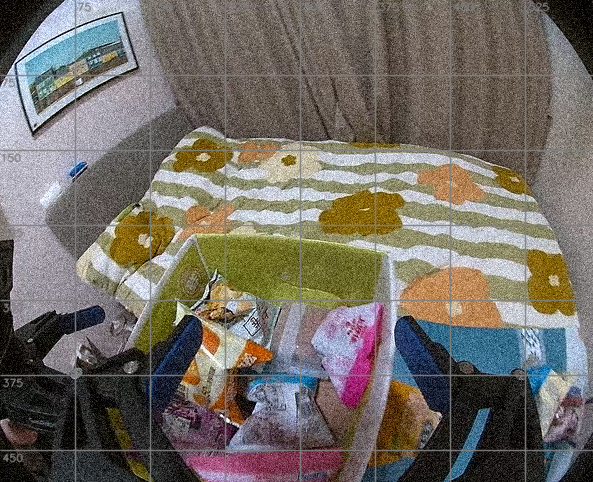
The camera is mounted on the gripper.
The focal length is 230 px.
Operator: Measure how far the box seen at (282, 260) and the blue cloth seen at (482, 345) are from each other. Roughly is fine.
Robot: 305 mm
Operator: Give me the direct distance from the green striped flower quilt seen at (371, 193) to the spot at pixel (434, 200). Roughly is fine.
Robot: 227 mm
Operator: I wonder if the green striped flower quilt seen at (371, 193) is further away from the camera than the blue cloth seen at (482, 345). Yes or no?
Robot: Yes
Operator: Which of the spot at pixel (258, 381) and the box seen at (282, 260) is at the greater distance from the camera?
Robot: The box seen at (282, 260)
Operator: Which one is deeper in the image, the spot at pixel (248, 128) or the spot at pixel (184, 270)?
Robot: The spot at pixel (248, 128)
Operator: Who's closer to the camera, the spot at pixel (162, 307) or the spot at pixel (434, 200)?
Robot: The spot at pixel (162, 307)
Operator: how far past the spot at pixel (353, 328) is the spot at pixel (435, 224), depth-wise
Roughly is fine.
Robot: 393 mm
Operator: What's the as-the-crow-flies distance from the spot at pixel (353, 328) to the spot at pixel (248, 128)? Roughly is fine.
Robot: 1381 mm
